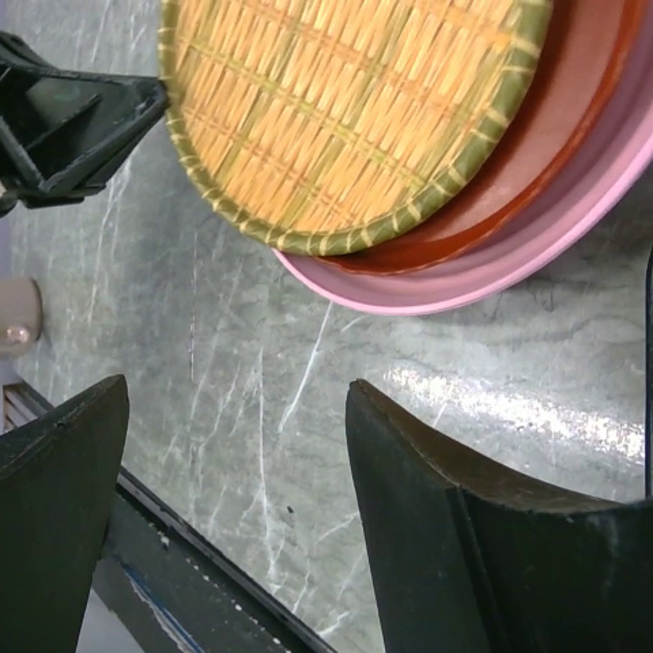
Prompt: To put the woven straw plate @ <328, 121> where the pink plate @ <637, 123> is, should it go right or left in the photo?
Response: Right.

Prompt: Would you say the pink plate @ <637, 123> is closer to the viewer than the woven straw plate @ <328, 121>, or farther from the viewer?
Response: Closer.

